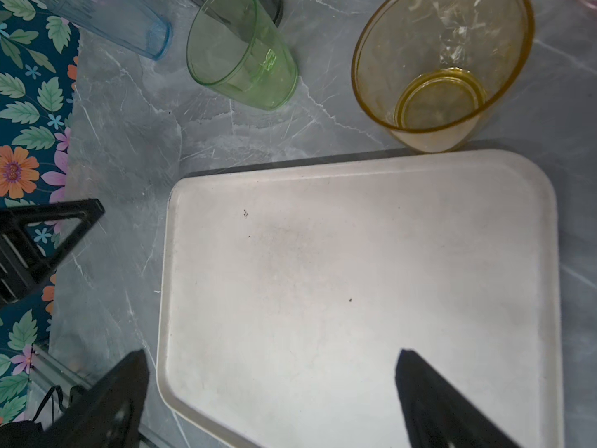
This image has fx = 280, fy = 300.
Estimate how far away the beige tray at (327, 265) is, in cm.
27.6
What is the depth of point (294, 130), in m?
0.296
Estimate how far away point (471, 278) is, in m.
0.199
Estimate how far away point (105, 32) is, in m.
0.377
